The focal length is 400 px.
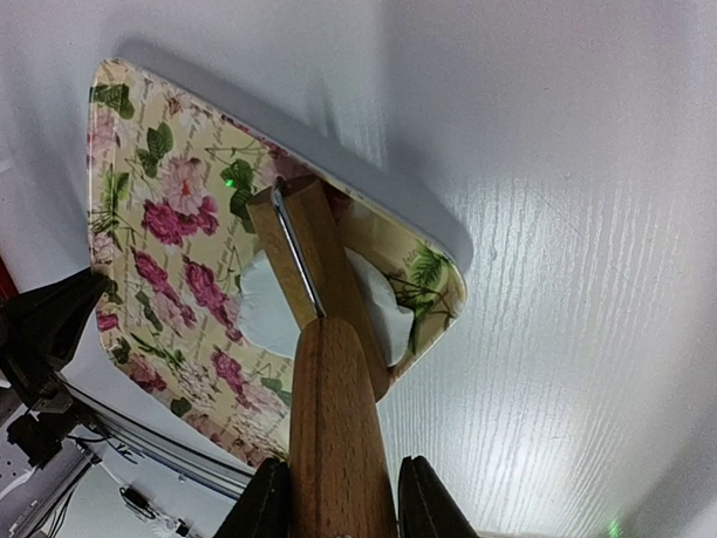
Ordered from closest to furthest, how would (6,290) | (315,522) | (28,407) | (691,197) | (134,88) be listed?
(315,522) → (691,197) → (134,88) → (28,407) → (6,290)

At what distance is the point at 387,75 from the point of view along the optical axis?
134mm

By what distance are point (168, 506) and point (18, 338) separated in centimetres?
71.9

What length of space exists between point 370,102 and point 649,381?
0.18m

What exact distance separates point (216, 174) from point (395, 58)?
10.1 cm

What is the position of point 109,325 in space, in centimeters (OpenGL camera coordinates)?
(-21.8, -4.9, -30.6)

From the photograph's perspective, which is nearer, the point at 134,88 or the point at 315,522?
the point at 315,522

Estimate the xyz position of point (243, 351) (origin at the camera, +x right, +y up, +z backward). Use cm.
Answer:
(-7.4, -5.3, -25.0)

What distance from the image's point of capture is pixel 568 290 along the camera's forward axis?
0.496ft

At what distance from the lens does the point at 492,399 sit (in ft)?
0.65

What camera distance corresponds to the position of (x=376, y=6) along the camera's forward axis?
0.12 meters

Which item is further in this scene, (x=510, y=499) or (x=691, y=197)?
(x=510, y=499)

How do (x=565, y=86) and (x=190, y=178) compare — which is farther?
(x=190, y=178)

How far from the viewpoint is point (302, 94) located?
149 millimetres

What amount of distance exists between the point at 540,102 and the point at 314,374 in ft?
0.38

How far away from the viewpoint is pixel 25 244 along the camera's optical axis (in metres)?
0.34

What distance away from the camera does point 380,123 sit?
0.14m

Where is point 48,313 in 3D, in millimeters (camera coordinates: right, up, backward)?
(-216, -31, -224)

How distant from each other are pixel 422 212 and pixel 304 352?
0.235 feet

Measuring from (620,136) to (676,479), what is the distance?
22.8 centimetres

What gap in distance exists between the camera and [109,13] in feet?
0.51

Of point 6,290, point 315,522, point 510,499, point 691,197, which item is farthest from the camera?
point 6,290

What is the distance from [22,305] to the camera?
21.2 centimetres
